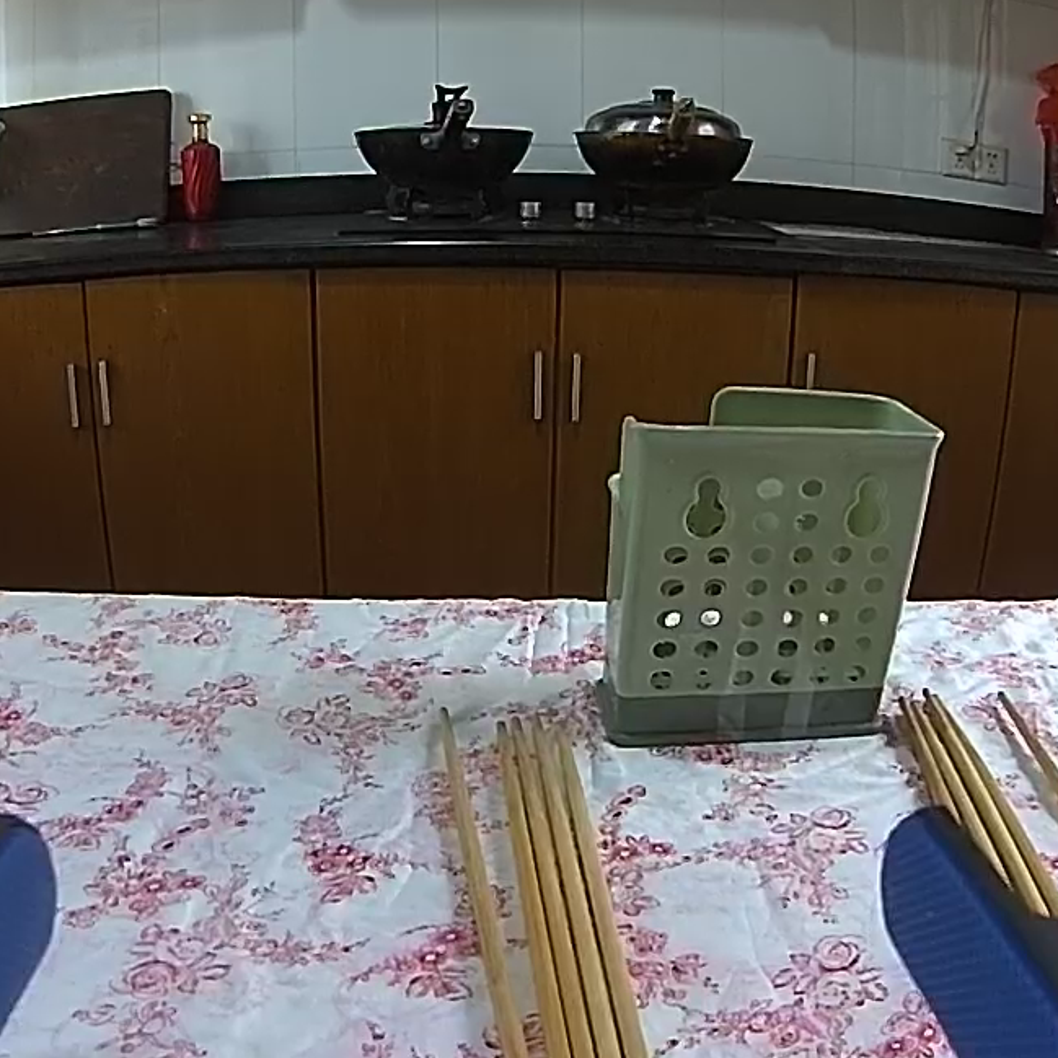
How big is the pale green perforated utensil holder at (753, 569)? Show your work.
Real span ≈ 15.1 cm
Edges: (760, 740), (781, 387)
Apparent span = √((781 − 760)² + (740 − 387)²) = 354 px
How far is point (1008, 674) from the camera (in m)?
0.46
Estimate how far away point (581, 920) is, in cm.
30.1
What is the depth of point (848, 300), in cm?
144.2
